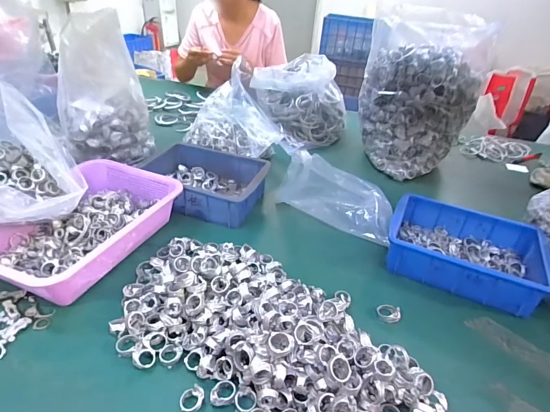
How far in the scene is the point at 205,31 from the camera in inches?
53.86

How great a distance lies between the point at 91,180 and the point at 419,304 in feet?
2.10

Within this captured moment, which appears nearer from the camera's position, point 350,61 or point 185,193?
point 185,193

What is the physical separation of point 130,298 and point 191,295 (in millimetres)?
93

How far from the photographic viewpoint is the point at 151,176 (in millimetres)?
667

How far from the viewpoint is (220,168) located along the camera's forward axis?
31.98 inches

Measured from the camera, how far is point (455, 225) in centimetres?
66.4

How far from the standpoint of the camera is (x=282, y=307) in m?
0.46

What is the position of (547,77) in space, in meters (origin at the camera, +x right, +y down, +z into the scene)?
(1.646, -0.776, 2.133)

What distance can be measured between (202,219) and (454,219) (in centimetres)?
48.3

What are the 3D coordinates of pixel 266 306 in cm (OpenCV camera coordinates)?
(-1.2, 13.2, 45.7)

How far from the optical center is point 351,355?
419 millimetres

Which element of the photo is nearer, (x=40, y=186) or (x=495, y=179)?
(x=40, y=186)

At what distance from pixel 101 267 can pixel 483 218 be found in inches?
25.83

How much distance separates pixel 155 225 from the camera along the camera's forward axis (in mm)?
639

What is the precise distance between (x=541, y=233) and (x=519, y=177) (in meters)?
0.35

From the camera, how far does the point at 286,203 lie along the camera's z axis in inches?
30.05

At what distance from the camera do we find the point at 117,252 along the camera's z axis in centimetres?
57.0

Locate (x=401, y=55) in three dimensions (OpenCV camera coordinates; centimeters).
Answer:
(29.3, -34.8, 81.9)

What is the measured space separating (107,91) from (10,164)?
24.6 centimetres

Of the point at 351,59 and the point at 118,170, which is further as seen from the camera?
the point at 351,59

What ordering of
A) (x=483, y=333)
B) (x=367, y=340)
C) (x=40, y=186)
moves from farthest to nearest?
(x=40, y=186) → (x=483, y=333) → (x=367, y=340)

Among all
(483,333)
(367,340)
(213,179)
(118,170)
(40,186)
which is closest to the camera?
(367,340)
